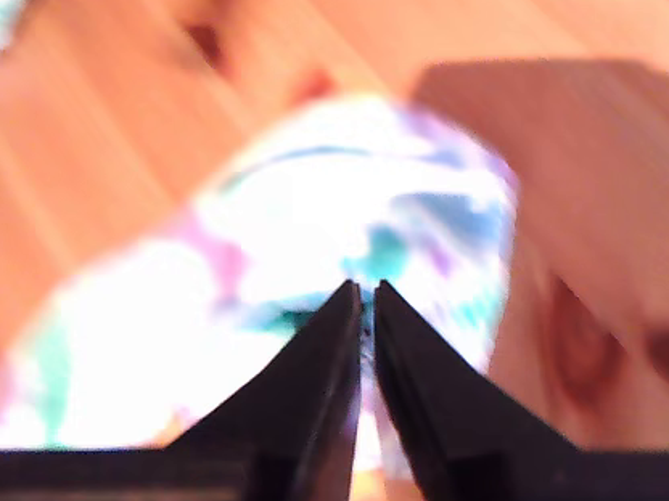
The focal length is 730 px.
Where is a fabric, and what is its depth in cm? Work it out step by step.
Position in the image: (364, 190)
Edges: (38, 317), (514, 211)
Apparent size = sqrt((514 - 38)**2 + (317 - 211)**2) = 488 px
Real size ~ 17.1 cm
Depth = focal length * real size / apparent size = 730 * 17.1 / 488 = 25.6 cm
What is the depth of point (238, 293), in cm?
23.4
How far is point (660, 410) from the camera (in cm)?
22.6
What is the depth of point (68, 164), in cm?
31.0
